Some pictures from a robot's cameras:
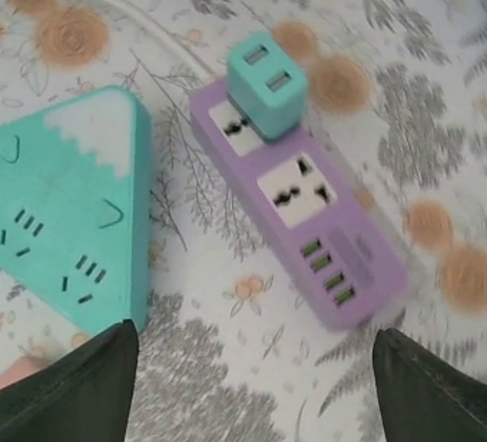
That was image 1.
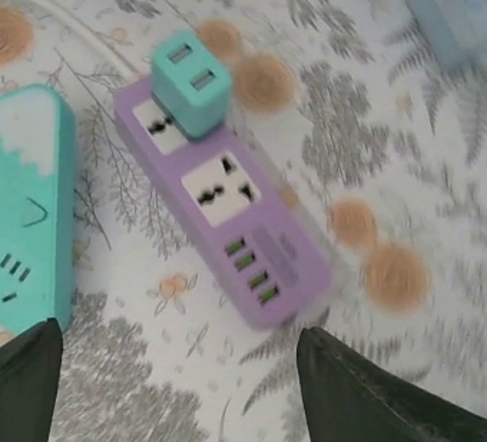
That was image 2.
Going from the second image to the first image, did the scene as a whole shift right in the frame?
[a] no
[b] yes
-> [b] yes
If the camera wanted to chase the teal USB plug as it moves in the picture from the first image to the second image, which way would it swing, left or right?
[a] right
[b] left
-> [b] left
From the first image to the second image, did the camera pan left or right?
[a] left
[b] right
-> [b] right
